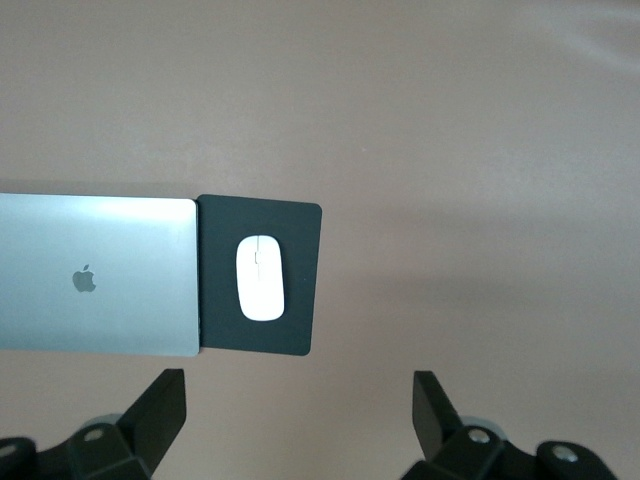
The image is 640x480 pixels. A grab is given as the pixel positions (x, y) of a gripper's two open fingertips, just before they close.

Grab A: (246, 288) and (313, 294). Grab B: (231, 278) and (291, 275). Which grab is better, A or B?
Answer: B

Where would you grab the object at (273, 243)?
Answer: [[231, 279], [290, 275]]

